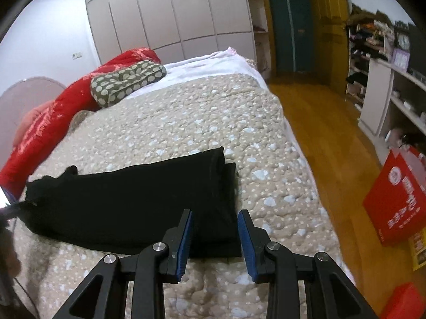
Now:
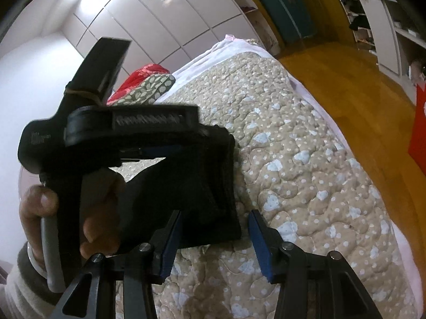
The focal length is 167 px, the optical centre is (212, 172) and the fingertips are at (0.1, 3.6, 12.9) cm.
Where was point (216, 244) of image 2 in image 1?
[215, 258]
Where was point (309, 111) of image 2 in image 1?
[296, 158]
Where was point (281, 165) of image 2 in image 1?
[275, 203]
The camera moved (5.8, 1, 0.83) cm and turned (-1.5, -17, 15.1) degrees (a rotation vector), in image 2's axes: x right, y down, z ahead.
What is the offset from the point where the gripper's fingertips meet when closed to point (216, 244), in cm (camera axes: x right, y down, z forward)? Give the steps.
Match in image 1: (215, 258)
Lens distortion: significant, but it mostly cancels in the depth
Without the rotation = (215, 258) rotated by (1.5, 17, -15.1) degrees = (289, 248)
Shift in x = 289 − 216 = 73 px
Pixels from centre = 289 − 212 = 77 px
Depth = (focal length × move right − pixels from centre × move ahead) ÷ shift = (167 × 5.8 − 77 × 0.83) ÷ 73 = (968.6 − 63.91) ÷ 73 = 904.69 ÷ 73 = 12.4 cm
Right of the camera ≈ 0.3 cm
Down from the camera ≈ 5.7 cm
Offset = (right, down, depth) − fingertips = (0.3, 5.7, 12.4) − (0.1, 3.6, 12.9) = (0.2, 2.1, -0.5) cm
Would the fingertips close on that exact spot? no
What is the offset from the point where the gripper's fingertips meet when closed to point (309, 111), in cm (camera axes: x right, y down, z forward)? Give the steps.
Match in image 1: (296, 158)
Lens distortion: too large to triangulate
Depth by eye ≈ 17.3 cm
Right of the camera ≈ 12.1 cm
Down from the camera ≈ -7.6 cm
Offset = (right, down, depth) − fingertips = (12.1, -7.6, 17.3) − (0.1, 3.6, 12.9) = (12.0, -11.2, 4.4) cm
Would the fingertips close on that exact spot? no
